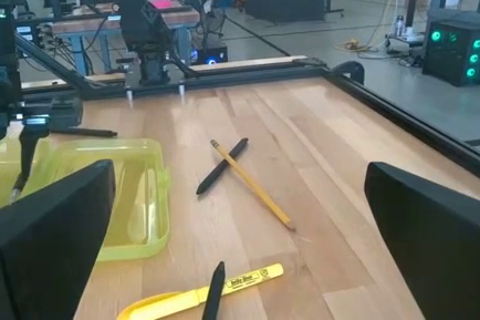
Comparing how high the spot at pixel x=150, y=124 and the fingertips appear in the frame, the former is higher.
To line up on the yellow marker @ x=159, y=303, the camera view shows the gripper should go down.
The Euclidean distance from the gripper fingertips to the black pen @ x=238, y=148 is 394 mm.
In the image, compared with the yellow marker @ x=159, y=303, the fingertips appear higher.
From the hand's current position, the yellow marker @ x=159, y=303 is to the left.
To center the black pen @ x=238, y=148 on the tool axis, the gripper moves 30 mm right and 158 mm down.
